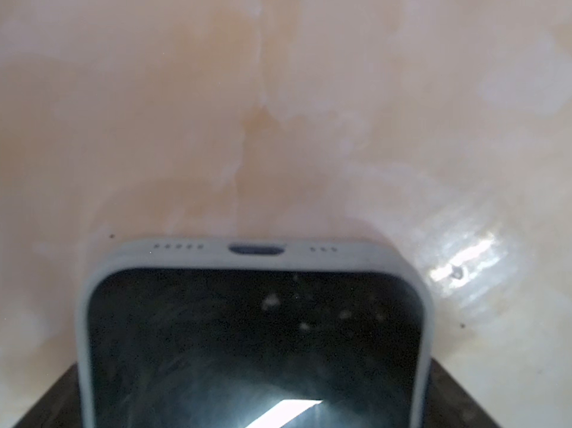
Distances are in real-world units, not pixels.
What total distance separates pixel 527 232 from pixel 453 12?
0.05 metres

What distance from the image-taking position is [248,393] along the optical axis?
0.297ft

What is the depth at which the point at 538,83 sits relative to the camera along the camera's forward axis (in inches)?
3.34

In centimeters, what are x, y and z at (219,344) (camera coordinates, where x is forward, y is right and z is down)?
(8.6, -1.4, 2.5)

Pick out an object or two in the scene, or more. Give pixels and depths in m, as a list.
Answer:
- marbled table (255, 1): 0.074 m
- pale grey phone case (255, 250): 0.087 m

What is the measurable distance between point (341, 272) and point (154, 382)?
4.5 cm

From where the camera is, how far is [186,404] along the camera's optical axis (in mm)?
90

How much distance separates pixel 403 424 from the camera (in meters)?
0.10

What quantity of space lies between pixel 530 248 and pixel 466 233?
15 mm

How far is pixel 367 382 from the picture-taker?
92 millimetres

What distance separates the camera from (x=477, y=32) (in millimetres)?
80

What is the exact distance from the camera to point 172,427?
0.09 meters

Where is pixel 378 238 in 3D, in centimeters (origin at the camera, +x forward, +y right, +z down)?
(9.4, 2.0, 0.4)

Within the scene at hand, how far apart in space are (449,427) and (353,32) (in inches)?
2.92

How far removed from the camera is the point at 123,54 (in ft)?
0.25
